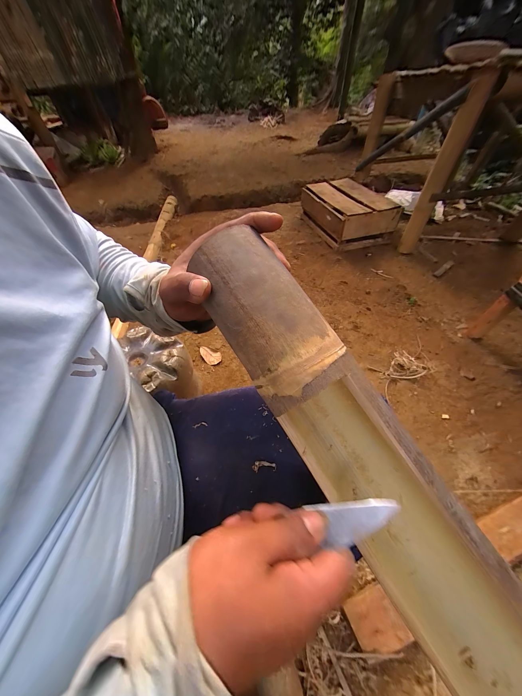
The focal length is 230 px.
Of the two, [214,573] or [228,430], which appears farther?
[228,430]

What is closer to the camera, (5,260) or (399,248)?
(5,260)

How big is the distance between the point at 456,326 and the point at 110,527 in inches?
48.33

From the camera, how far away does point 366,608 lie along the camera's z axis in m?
0.454

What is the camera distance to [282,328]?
0.168 metres

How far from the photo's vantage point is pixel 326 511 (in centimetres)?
17.2

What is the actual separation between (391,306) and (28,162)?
1.189 metres

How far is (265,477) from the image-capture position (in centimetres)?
22.9

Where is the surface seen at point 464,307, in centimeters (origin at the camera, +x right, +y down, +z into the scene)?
(93.7, -18.4, 104.9)

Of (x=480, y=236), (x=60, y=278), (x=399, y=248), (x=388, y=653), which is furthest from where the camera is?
(x=480, y=236)

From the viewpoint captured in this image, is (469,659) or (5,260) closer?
(5,260)

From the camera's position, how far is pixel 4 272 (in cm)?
13.4

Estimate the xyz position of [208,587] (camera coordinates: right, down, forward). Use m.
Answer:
(-0.029, 0.131, 0.124)

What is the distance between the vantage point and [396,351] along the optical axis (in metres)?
0.825

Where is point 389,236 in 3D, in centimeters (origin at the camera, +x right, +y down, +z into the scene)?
(75.7, -66.1, 134.6)

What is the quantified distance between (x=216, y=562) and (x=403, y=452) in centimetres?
13.6

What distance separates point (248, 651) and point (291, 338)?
0.168 m

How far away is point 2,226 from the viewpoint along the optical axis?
0.447ft

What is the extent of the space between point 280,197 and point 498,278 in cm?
178.8

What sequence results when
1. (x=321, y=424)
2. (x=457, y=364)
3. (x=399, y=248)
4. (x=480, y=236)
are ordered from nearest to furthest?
(x=321, y=424)
(x=457, y=364)
(x=399, y=248)
(x=480, y=236)

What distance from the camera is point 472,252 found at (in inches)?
50.34

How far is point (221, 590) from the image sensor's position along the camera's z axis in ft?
0.404

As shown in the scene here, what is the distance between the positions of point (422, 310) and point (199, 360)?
0.982 meters
